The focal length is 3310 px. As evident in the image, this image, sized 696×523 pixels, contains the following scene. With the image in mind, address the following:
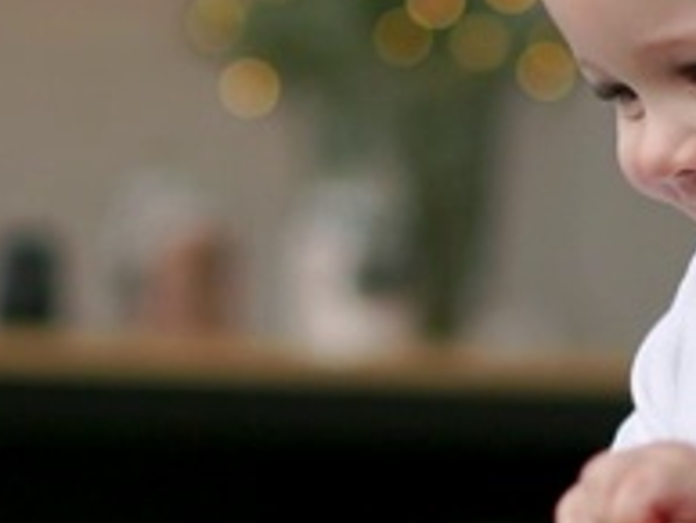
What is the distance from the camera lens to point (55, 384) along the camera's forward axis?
4263 mm

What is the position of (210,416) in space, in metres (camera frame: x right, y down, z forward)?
(-0.18, 0.20, 4.25)

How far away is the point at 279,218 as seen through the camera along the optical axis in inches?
216

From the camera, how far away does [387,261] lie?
4.45 m

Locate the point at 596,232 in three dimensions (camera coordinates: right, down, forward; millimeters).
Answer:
(417, -48, 5552)

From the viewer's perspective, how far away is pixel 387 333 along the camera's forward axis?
14.6 feet

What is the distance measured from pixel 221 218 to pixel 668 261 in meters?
0.78

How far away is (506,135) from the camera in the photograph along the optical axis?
4.99 m

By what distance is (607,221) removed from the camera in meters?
5.56

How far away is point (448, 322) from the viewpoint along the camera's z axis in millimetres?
4522

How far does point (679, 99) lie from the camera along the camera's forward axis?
962mm

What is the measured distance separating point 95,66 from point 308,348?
1106 mm

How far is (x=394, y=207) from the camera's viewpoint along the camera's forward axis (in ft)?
14.8

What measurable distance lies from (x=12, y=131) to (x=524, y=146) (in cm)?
86

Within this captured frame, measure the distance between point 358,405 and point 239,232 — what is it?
46.5 inches

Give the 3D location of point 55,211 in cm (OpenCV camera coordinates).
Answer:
(-47, -8, 535)

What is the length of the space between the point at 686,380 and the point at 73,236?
432 cm

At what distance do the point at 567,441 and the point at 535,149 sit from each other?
125 centimetres
